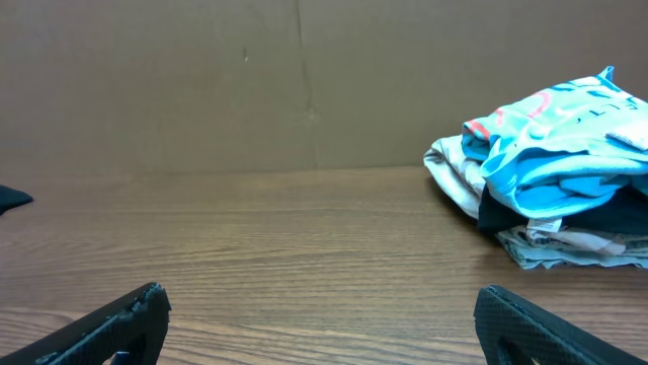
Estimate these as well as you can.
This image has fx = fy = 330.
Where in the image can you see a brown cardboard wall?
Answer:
203,82
